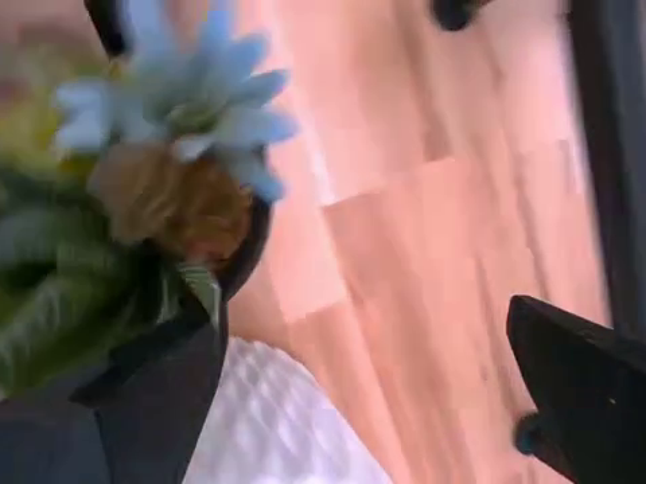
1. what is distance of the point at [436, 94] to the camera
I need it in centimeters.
25.4
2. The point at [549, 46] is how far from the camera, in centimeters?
27.4
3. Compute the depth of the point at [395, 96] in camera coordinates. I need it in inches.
9.7
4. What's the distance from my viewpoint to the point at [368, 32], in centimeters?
23.8
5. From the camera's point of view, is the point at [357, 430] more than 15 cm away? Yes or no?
yes
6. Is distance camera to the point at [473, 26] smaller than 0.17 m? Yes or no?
no
